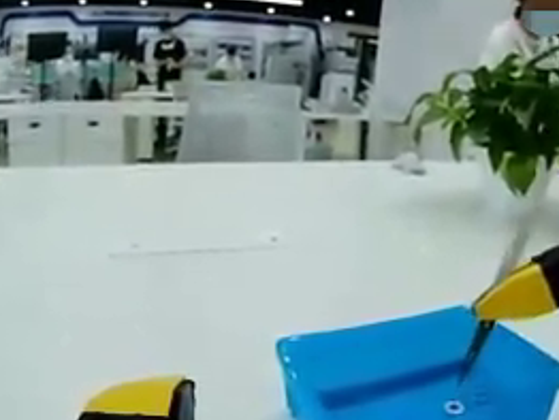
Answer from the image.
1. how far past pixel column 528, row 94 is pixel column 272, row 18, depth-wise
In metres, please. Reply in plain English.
The additional distance from the camera to pixel column 272, row 18, beyond pixel column 528, row 94, is 4.21 m.
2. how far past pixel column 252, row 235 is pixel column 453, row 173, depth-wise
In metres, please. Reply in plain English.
The additional distance from the camera to pixel column 453, row 173, beyond pixel column 252, row 235, is 0.48 m.
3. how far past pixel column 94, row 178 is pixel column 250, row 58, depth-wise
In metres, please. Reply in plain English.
The additional distance from the camera to pixel column 250, row 58, beyond pixel column 94, row 178, is 3.97 m.
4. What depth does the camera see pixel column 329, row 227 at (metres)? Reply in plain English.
Seen from the camera, pixel column 329, row 227 lies at a depth of 0.71 m.
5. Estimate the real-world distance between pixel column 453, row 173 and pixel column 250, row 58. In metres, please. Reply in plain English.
Pixel column 250, row 58 lies at a distance from pixel column 453, row 173 of about 4.19 m.
